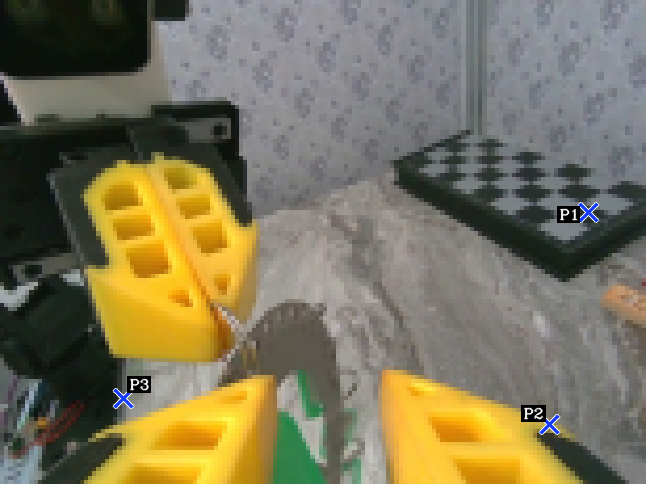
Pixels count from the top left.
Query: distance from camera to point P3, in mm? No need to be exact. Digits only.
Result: 445
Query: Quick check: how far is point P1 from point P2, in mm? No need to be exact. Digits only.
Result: 516
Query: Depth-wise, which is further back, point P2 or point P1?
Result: point P1
